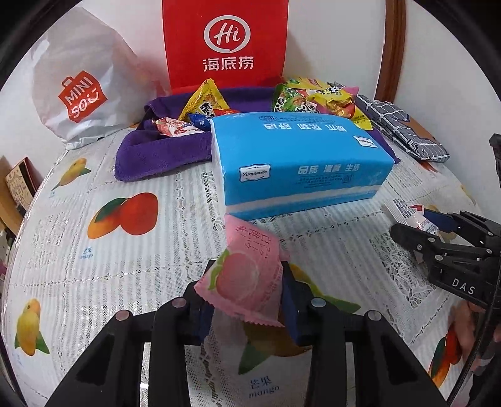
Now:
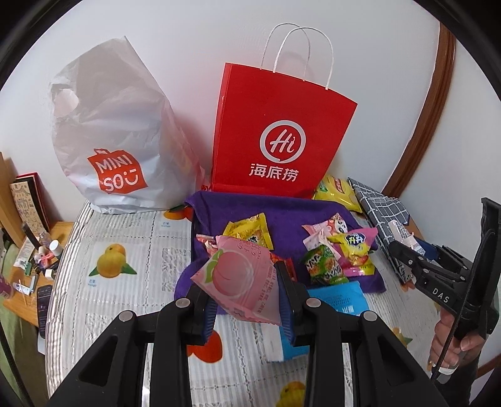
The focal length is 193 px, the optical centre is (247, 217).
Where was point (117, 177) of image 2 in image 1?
[82, 102]
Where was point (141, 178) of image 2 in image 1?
[101, 93]
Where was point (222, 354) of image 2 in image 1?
[156, 221]
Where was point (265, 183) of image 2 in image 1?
[223, 76]
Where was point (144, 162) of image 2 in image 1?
[102, 77]
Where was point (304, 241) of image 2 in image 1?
hidden
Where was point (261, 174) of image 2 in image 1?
[216, 68]
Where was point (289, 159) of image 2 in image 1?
[239, 46]
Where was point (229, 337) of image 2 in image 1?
[169, 198]
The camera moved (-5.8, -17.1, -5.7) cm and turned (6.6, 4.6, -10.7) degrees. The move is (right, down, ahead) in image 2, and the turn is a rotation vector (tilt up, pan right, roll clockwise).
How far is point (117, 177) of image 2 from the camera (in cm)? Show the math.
Match in image 1: (82, 102)
Lens distortion: too large to triangulate
Depth ≈ 25.6 cm
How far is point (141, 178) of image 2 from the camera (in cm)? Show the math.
Match in image 1: (101, 93)
Lens distortion: too large to triangulate
Depth ≈ 26.5 cm
